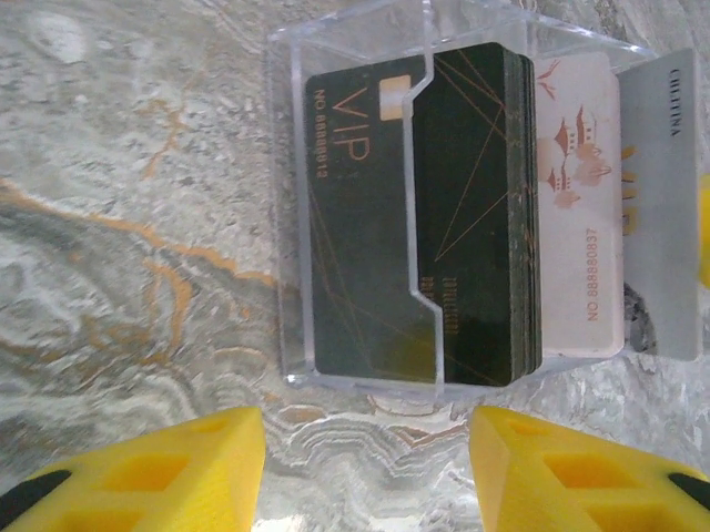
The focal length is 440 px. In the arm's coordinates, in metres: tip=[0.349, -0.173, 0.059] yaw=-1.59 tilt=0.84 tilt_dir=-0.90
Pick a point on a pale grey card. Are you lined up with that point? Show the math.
Pale grey card: at (660, 211)
Going straight down, the gripper lands at: (268, 392)
Gap right in the image ≈ 0.093 m
Gap up in the image ≈ 0.054 m
Image right, in the arm's axes = (cos(yaw), sin(yaw)) = (cos(-1.59), sin(-1.59)) = (-0.019, -1.000)
Image up, in the arm's axes = (-sin(yaw), cos(yaw)) = (1.000, -0.019)
Move = gap right * image right + gap up * image up = 0.093 * (-0.019, -1.000) + 0.054 * (1.000, -0.019) = (0.052, -0.094) m
Target = tip + move = (0.349, -0.173) + (0.052, -0.094) = (0.401, -0.267) m
Distance to move = sqrt(0.052^2 + (-0.094)^2) = 0.107 m
Lined up (within 0.02 m)? 0.107 >= 0.02, so no
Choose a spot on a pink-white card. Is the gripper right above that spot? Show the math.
Pink-white card: at (582, 200)
Going straight down, the gripper lands at: (268, 392)
Gap right in the image ≈ 0.072 m
Gap up in the image ≈ 0.056 m
Image right, in the arm's axes = (cos(yaw), sin(yaw)) = (cos(-1.59), sin(-1.59)) = (-0.019, -1.000)
Image up, in the arm's axes = (-sin(yaw), cos(yaw)) = (1.000, -0.019)
Move = gap right * image right + gap up * image up = 0.072 * (-0.019, -1.000) + 0.056 * (1.000, -0.019) = (0.055, -0.073) m
Target = tip + move = (0.349, -0.173) + (0.055, -0.073) = (0.404, -0.246) m
Distance to move = sqrt(0.055^2 + (-0.073)^2) = 0.091 m
Lined up (within 0.02 m)? 0.091 >= 0.02, so no
